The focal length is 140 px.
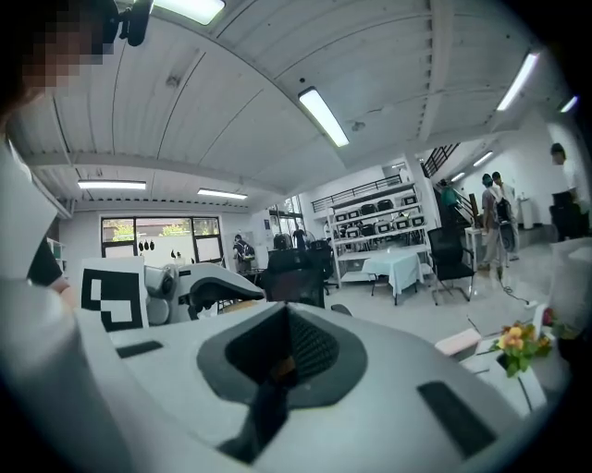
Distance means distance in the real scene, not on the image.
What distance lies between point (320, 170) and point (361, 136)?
4.162 feet

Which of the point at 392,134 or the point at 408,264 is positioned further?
the point at 392,134

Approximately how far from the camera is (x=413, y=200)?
208.6cm

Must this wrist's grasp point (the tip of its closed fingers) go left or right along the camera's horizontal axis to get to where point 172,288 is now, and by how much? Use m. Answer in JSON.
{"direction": "left", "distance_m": 0.120}

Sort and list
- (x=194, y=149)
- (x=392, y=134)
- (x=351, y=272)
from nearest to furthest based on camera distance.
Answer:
(x=194, y=149)
(x=392, y=134)
(x=351, y=272)

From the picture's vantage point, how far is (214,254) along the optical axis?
4.260 m

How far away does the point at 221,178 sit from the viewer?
2546 millimetres

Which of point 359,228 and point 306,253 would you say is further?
point 359,228

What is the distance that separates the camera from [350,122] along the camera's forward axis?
1730 millimetres

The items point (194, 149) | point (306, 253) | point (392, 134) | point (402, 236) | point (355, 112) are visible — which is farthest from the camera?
point (402, 236)

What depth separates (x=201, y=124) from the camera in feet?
4.338

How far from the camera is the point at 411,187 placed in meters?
2.271

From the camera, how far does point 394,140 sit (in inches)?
85.15

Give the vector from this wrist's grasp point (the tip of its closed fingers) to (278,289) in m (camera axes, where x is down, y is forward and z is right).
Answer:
(0.381, 0.974, -0.074)

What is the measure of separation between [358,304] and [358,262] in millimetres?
1864

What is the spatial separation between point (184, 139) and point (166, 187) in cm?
162.3

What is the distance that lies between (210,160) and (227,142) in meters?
0.522

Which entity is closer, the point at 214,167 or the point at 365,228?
the point at 214,167

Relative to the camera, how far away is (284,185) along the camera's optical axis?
12.319 feet

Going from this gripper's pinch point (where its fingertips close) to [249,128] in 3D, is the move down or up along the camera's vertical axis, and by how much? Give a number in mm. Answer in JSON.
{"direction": "up", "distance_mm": 1555}

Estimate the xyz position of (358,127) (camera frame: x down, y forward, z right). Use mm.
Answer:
(-1434, 1469, 921)

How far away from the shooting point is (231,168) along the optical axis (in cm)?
250.4

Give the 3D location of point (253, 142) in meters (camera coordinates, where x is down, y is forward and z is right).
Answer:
(-1.484, 1.950, -0.556)

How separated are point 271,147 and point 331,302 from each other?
289.0 centimetres

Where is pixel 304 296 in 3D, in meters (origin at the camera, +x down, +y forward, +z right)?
(0.468, 1.027, 0.122)

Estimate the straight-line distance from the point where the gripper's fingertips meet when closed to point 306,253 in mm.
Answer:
970

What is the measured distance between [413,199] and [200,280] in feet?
10.597
